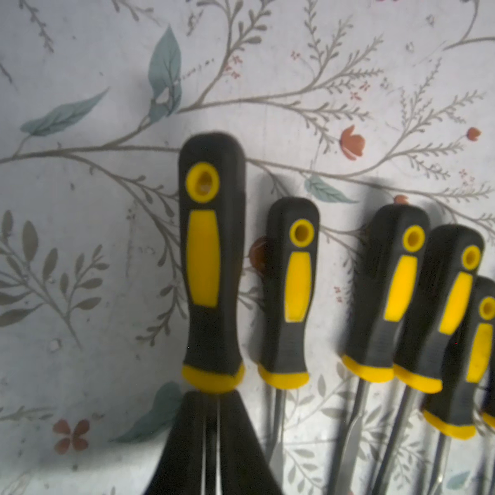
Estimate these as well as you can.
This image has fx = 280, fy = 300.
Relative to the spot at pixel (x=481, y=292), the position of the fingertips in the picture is lower.
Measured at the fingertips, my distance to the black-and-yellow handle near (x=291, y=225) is 6.3 cm.
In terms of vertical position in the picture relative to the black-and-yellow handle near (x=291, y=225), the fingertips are further down.
